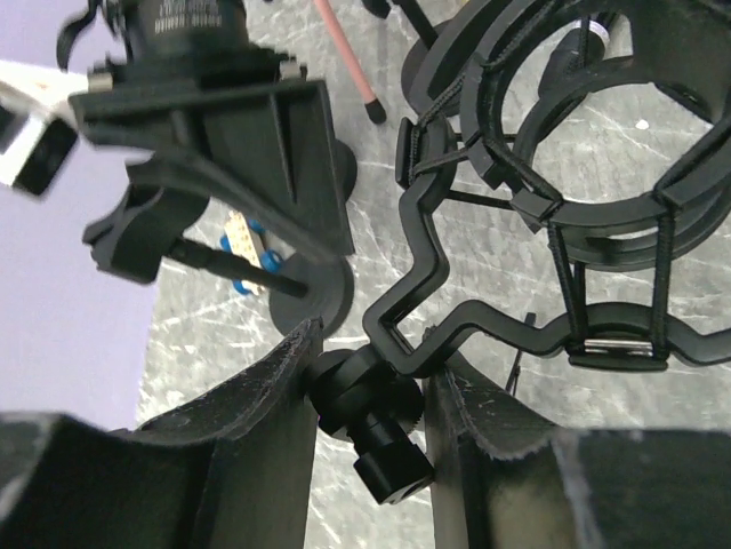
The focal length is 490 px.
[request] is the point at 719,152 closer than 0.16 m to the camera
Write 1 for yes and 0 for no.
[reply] 1
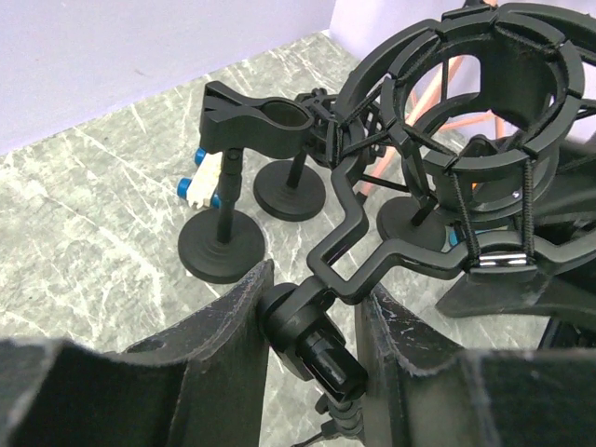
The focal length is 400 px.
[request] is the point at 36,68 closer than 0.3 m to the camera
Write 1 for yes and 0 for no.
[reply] 0
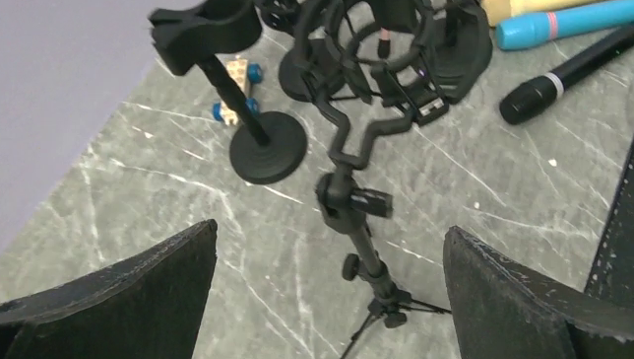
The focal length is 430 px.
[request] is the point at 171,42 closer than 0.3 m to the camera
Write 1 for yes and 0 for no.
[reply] 0
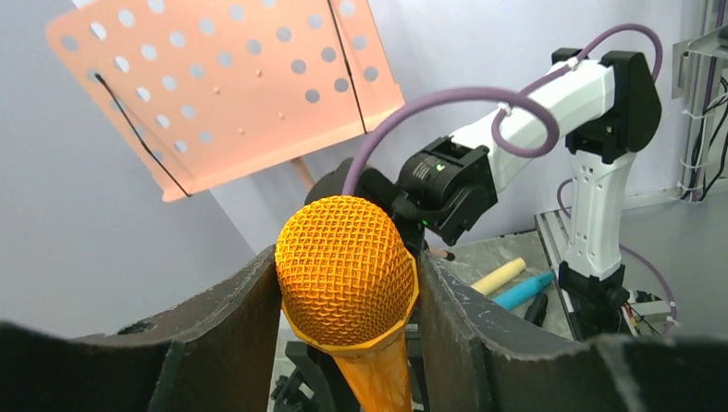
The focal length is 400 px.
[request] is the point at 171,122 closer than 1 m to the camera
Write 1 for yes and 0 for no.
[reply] 1
